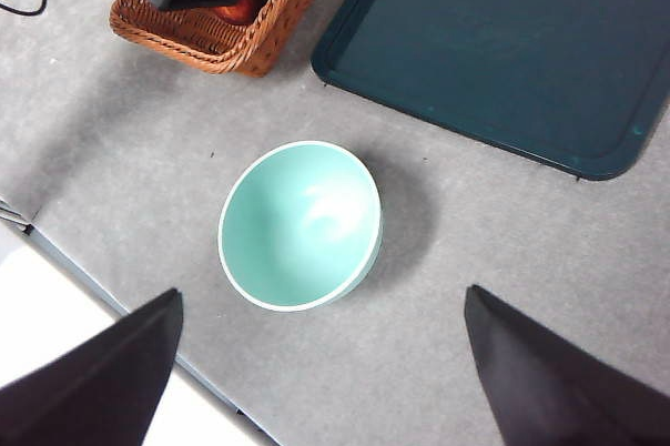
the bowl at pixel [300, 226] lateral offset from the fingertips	Left 2 cm
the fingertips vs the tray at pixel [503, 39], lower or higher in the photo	Lower
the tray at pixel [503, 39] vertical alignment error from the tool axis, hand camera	Up 4 cm
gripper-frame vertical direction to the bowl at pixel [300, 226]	Down
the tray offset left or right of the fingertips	Right 14 cm
